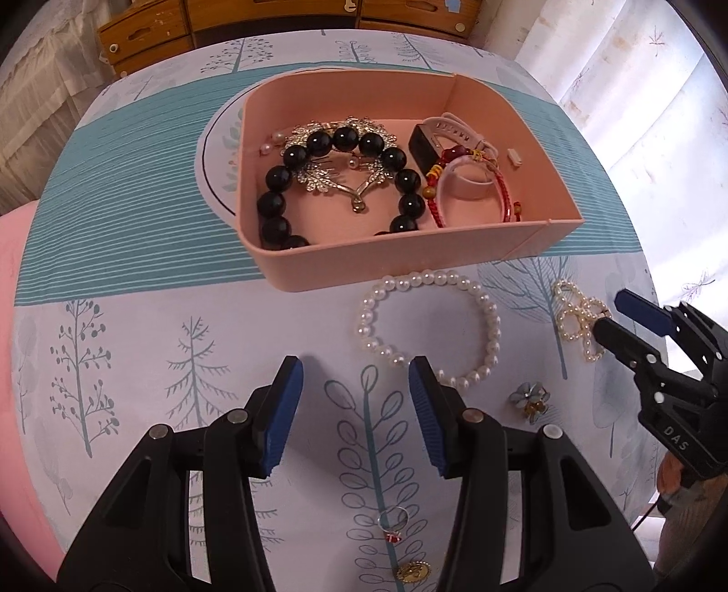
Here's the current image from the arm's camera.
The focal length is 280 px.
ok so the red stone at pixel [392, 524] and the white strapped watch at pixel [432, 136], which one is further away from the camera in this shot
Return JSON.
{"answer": "white strapped watch"}
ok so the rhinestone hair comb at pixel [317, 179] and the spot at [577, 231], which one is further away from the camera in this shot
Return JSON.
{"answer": "spot at [577, 231]"}
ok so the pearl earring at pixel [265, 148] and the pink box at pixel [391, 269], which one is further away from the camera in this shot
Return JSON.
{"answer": "pearl earring"}
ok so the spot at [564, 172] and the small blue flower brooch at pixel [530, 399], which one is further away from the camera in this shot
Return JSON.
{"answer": "spot at [564, 172]"}
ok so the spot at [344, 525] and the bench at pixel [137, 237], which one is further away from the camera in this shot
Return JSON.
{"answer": "bench at pixel [137, 237]"}
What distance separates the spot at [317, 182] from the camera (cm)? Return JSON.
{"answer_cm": 16.3}
